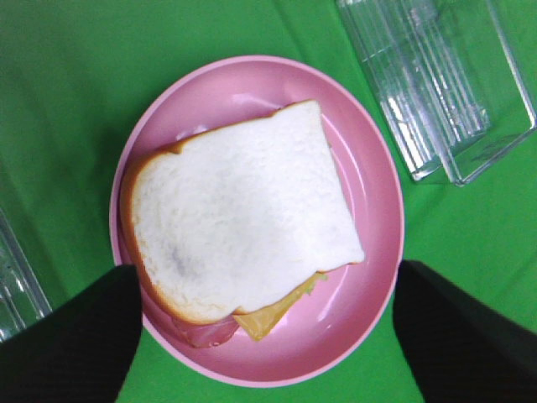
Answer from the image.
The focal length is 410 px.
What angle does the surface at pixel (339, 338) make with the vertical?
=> around 33°
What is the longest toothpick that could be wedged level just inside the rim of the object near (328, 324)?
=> around 202mm
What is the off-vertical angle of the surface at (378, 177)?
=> around 38°
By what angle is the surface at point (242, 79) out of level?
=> around 50°
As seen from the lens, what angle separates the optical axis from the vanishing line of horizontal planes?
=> around 62°
